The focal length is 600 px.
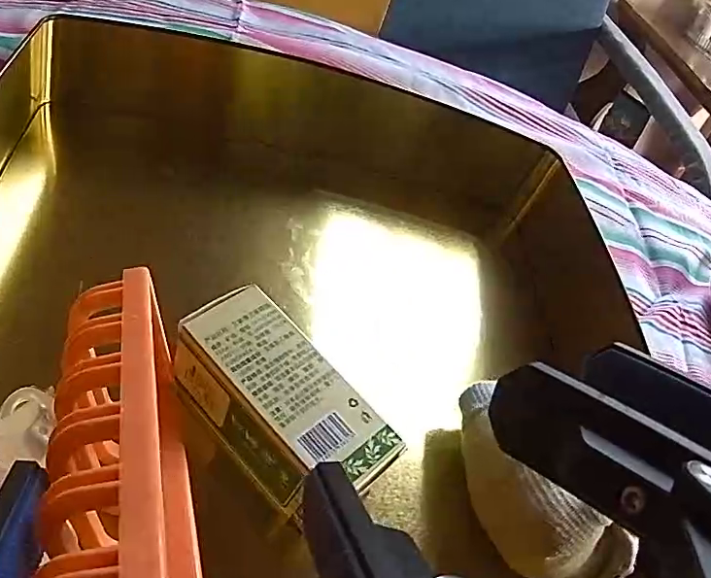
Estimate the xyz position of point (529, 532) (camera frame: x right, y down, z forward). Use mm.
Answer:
(59, 74, 174)

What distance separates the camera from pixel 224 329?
0.171 meters

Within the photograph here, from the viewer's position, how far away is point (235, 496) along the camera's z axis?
179mm

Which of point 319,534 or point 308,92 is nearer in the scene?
point 319,534

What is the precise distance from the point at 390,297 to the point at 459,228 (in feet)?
0.249

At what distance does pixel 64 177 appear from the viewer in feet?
0.770

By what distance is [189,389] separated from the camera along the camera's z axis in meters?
0.179

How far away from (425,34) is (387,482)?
2.883ft

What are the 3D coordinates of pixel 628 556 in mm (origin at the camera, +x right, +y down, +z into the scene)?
(97, 83, 171)

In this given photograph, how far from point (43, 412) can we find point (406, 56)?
39.0cm

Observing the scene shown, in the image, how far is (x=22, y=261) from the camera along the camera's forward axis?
199 mm

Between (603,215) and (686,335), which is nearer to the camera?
(686,335)

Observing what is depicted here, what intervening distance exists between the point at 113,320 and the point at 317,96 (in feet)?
0.600

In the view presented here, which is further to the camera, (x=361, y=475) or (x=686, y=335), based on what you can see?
(x=686, y=335)

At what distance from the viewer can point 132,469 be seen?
0.096 meters

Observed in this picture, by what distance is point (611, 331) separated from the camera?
0.250 meters

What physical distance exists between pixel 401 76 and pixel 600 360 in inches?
11.55

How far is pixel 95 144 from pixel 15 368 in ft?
0.415

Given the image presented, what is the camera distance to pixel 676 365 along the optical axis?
1.101 feet

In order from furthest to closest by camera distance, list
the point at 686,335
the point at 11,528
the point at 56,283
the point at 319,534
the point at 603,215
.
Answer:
1. the point at 603,215
2. the point at 686,335
3. the point at 56,283
4. the point at 319,534
5. the point at 11,528

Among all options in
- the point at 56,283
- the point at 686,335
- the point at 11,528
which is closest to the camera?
the point at 11,528

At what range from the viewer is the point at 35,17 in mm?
320

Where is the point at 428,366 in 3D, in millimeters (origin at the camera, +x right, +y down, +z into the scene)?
(31, 31, 246)
